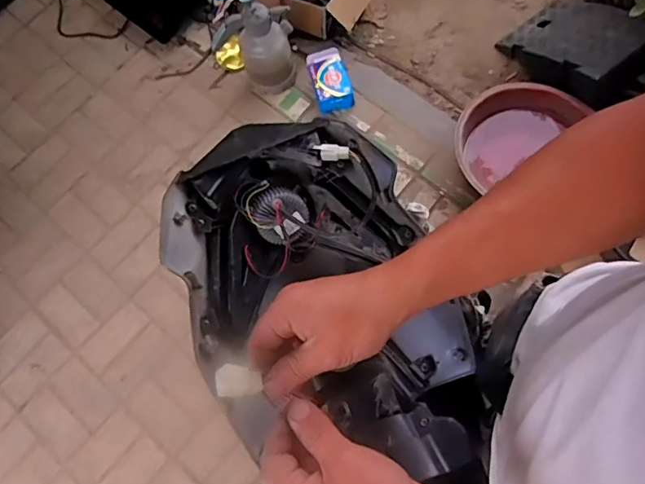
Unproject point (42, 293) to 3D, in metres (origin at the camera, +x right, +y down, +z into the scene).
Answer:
(-0.753, 0.139, 1.436)

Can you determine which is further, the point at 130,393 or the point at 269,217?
the point at 130,393

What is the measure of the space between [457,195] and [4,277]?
4.152 feet

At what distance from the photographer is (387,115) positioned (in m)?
1.525

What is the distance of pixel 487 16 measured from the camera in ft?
5.346

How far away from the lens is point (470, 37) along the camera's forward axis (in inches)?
62.59

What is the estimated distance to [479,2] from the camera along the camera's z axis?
164.6 centimetres

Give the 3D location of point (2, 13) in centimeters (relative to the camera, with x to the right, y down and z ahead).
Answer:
(-102.1, -73.3, 169.5)

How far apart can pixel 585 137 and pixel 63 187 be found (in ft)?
5.060

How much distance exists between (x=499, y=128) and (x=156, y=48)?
1074mm

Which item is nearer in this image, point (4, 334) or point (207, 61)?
point (4, 334)

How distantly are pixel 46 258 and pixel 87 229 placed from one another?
132 millimetres

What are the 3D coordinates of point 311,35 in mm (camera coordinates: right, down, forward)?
(-31, -633, 1588)

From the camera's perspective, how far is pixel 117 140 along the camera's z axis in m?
1.595

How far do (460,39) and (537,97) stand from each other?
1.158 feet

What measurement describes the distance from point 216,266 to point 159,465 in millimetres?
926

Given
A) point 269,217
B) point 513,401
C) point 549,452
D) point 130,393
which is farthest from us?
point 130,393

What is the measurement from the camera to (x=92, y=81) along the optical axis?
1647mm

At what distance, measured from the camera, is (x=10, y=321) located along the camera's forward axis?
141.7 cm

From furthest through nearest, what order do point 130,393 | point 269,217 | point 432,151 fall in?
point 432,151, point 130,393, point 269,217

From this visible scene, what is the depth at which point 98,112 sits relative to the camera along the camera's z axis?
161.6 cm

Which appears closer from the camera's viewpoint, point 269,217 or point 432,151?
point 269,217

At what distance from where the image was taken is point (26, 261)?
4.856 feet
